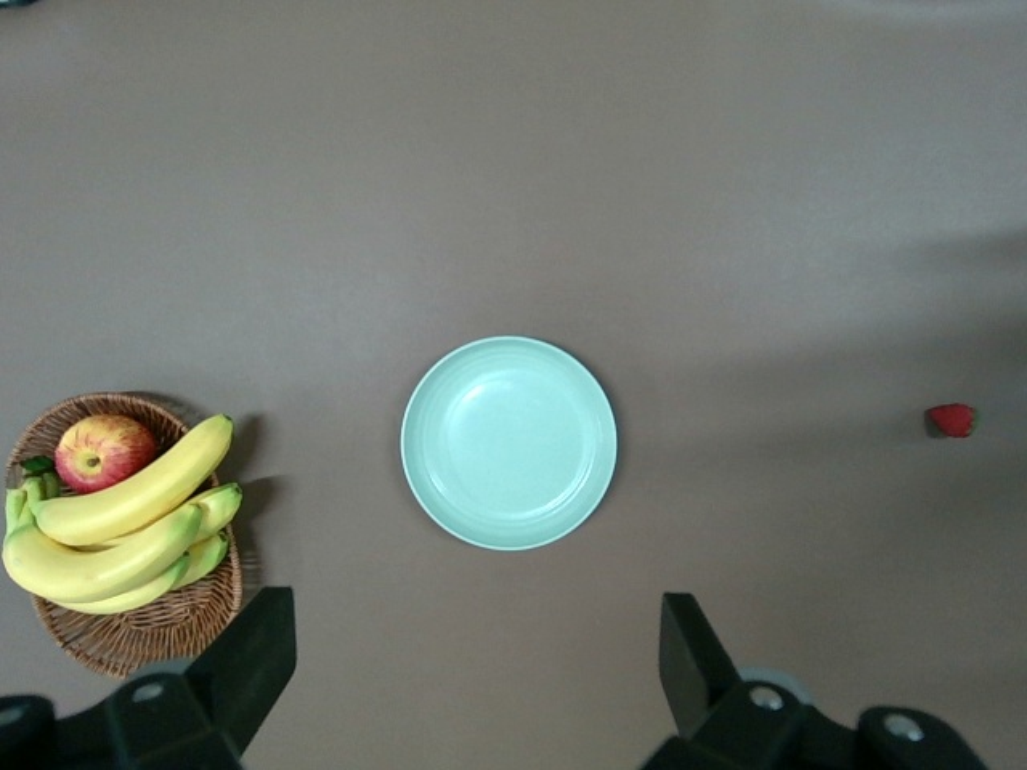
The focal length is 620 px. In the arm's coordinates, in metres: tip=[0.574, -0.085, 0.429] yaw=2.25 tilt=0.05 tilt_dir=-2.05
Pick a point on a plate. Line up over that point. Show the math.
Plate: pixel (507, 440)
Where the gripper would land: (517, 438)
Gap right in the picture ~ -0.009 m
Gap up in the picture ~ -0.002 m
Picture right, in the arm's axes = (cos(yaw), sin(yaw)) = (cos(2.25), sin(2.25)) = (-0.628, 0.778)
Picture up, in the arm's axes = (-sin(yaw), cos(yaw)) = (-0.778, -0.628)
Move = gap right * picture right + gap up * picture up = -0.009 * (-0.628, 0.778) + (-0.002) * (-0.778, -0.628) = (0.007, -0.006) m
New position = tip + move = (0.574, -0.085) + (0.007, -0.006) = (0.581, -0.091) m
Distance to move = sqrt(0.007**2 + (-0.006)**2) = 0.009 m
Already lined up (within 0.02 m)? 0.009 < 0.02, so yes
